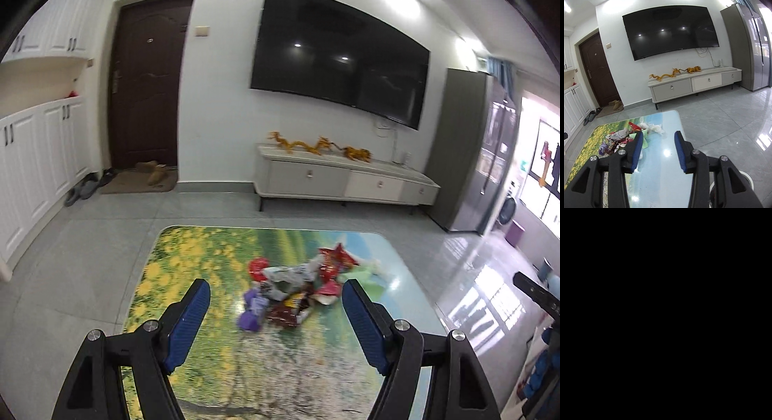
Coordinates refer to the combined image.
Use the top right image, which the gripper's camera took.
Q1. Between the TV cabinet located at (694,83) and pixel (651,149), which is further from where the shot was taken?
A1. TV cabinet located at (694,83)

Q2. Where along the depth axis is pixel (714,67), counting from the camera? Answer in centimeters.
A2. 166.3

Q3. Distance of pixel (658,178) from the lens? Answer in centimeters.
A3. 22.7

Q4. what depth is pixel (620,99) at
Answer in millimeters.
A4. 2225

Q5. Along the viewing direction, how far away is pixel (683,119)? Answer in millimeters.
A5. 1197

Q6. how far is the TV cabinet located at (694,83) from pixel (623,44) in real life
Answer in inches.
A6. 50.7

